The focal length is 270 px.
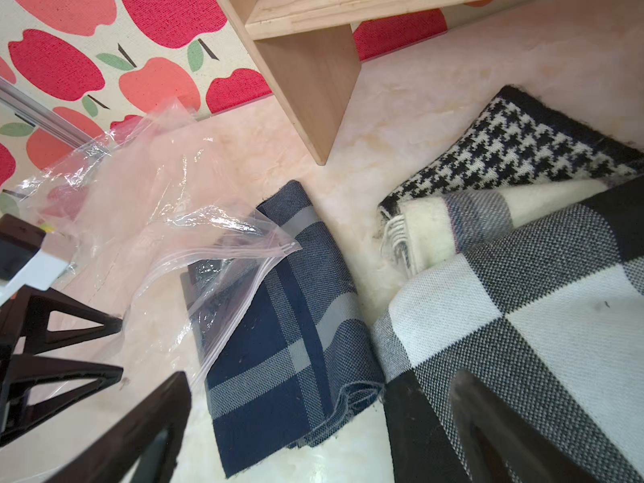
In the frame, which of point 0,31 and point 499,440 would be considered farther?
point 0,31

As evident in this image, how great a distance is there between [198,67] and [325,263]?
522 millimetres

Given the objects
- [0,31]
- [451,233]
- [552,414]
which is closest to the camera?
[552,414]

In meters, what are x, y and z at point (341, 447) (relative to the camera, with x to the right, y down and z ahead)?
(0.020, 0.201, 0.289)

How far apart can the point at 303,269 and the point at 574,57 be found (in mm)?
440

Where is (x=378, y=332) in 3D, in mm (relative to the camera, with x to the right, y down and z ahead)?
(52, 78, 252)

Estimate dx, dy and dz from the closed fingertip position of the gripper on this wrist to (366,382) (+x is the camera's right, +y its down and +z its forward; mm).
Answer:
(39, 64, 140)

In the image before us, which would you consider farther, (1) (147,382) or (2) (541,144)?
(1) (147,382)

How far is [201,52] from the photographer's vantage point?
54.6cm

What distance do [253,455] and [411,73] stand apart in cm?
54.8

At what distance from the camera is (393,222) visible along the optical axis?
0.888ft

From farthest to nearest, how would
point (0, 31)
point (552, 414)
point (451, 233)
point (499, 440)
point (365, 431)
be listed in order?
point (0, 31)
point (365, 431)
point (451, 233)
point (552, 414)
point (499, 440)

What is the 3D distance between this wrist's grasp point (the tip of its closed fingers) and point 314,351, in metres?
0.221

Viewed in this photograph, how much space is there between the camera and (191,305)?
0.410 metres

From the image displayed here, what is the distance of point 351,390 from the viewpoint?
0.799 feet

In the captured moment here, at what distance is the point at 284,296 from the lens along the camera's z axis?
352mm

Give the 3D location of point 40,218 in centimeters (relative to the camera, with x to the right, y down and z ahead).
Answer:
(-70.5, -5.3, 65.6)

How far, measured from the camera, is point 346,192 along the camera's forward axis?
40.5 centimetres

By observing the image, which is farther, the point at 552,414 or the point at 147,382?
the point at 147,382

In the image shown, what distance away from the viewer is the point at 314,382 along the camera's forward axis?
0.295 metres

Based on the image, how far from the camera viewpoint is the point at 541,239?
7.73 inches

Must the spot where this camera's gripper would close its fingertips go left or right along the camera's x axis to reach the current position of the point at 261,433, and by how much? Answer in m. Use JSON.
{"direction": "left", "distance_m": 0.066}

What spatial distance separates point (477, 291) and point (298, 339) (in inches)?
7.87

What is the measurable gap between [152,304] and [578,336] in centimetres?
53.6

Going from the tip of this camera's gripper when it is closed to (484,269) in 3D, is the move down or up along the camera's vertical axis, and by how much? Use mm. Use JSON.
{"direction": "up", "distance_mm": 30}

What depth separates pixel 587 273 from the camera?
189mm

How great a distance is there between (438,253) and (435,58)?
1.214 ft
